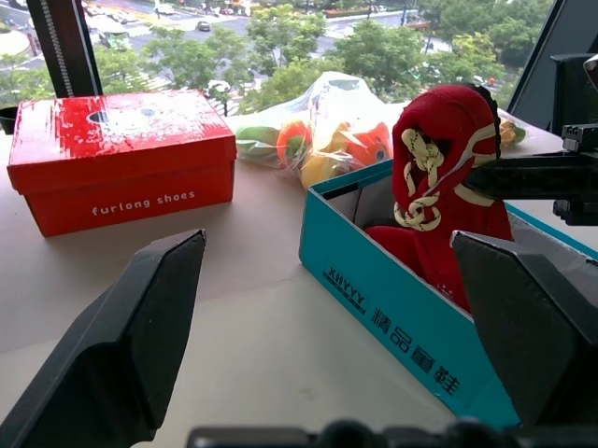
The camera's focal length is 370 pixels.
Measured from the camera, point x=423, y=224 is 23.7 centimeters away.
The 3D distance between point x=79, y=342 and point x=496, y=211 comes to 22.4 centimeters.
Looking through the camera, point x=79, y=342 is about 6.0 centimeters away.
In this image, the depth of point x=339, y=149 is roughly 39.6 centimeters.
Point x=64, y=152 lies at roughly 29.7 centimeters from the camera.
From point x=521, y=330 to point x=312, y=395 it is 17.6 centimeters.
Between point x=339, y=149 and point x=423, y=224, the distance is 18.2 centimeters.
